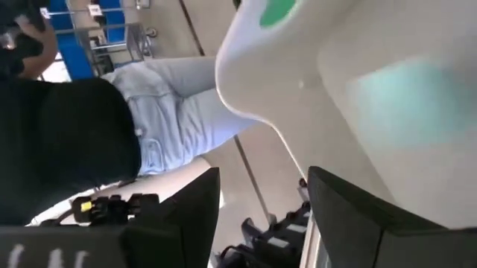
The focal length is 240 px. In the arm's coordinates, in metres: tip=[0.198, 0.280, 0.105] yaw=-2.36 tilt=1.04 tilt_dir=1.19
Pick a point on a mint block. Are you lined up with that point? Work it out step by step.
Mint block: at (403, 82)
Where the gripper would land if it went straight down: (386, 111)
Offset right in the image ≈ 0.001 m
Offset up in the image ≈ 0.021 m
Image right, in the arm's axes = (cos(yaw), sin(yaw)) = (cos(-2.36), sin(-2.36)) = (-0.710, -0.704)
Image up, in the arm's axes = (-sin(yaw), cos(yaw)) = (0.704, -0.710)
Move = offset right * image right + offset up * image up = 0.001 * (-0.710, -0.704) + 0.021 * (0.704, -0.710) = (0.014, -0.016) m
Goal = tip + move = (0.198, 0.280) + (0.014, -0.016) = (0.212, 0.264) m
Distance to move = sqrt(0.014^2 + (-0.016)^2) = 0.021 m
Lined up (within 0.02 m)? 0.021 >= 0.02, so no
